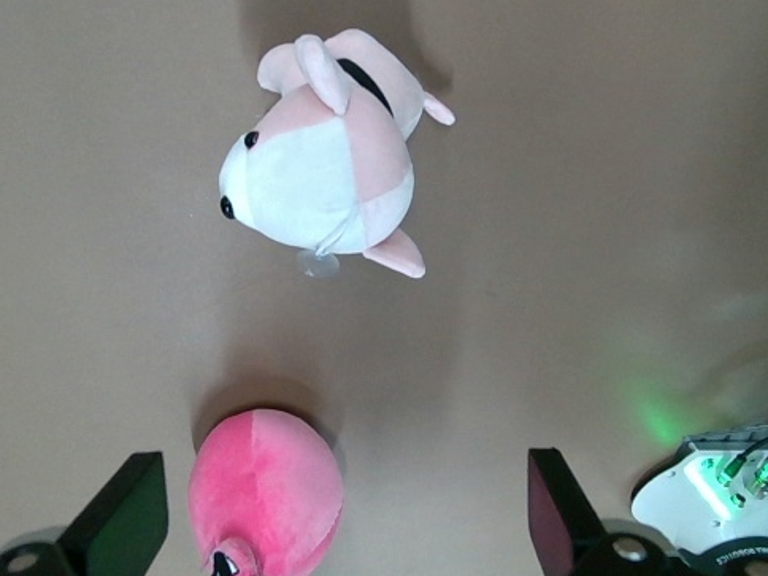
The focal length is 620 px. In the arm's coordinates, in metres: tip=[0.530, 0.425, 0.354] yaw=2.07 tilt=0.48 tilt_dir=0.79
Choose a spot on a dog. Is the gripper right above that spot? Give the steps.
Dog: at (329, 170)
Going straight down, the gripper lands at: (304, 138)
Offset right in the picture ≈ 0.011 m
Offset up in the picture ≈ -0.015 m
Picture right, in the arm's axes = (cos(yaw), sin(yaw)) = (cos(2.07), sin(2.07)) = (-0.479, 0.878)
Picture up, in the arm's axes = (-sin(yaw), cos(yaw)) = (-0.878, -0.479)
Move = offset right × picture right + offset up × picture up = 0.011 × (-0.479, 0.878) + (-0.015) × (-0.878, -0.479) = (0.008, 0.017) m
Target = tip + move = (0.530, 0.425) + (0.008, 0.017) = (0.538, 0.442) m
Distance to move = √(0.008² + 0.017²) = 0.019 m
Lined up (within 0.02 m)? 0.019 < 0.02, so yes
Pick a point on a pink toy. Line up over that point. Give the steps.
Pink toy: at (265, 495)
Going straight down, the gripper lands at: (304, 138)
Offset right in the picture ≈ -0.062 m
Offset up in the picture ≈ -0.352 m
Picture right, in the arm's axes = (cos(yaw), sin(yaw)) = (cos(2.07), sin(2.07)) = (-0.479, 0.878)
Picture up, in the arm's axes = (-sin(yaw), cos(yaw)) = (-0.878, -0.479)
Move = offset right × picture right + offset up × picture up = -0.062 × (-0.479, 0.878) + (-0.352) × (-0.878, -0.479) = (0.339, 0.114) m
Target = tip + move = (0.530, 0.425) + (0.339, 0.114) = (0.869, 0.539) m
Distance to move = √(0.339² + 0.114²) = 0.358 m
Lined up before the move (within 0.02 m)? 0.358 ≥ 0.02, so no
